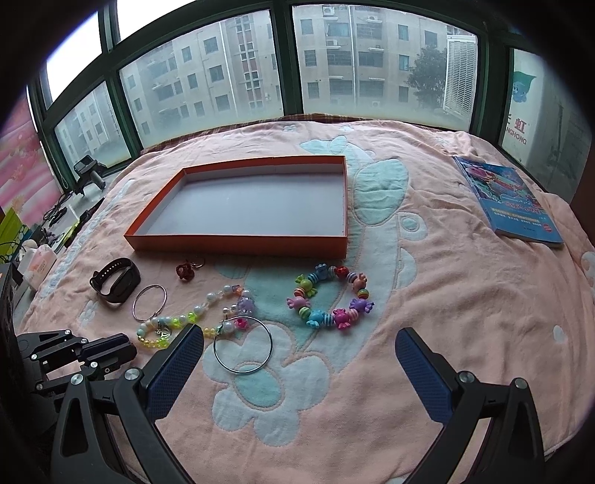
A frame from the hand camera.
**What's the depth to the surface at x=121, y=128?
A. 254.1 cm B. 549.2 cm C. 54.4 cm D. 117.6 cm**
C. 54.4 cm

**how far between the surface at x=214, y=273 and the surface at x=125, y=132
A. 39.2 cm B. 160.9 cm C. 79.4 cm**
C. 79.4 cm

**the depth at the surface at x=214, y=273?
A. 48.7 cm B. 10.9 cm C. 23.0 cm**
C. 23.0 cm

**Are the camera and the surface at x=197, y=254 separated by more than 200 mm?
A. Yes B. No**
A. Yes

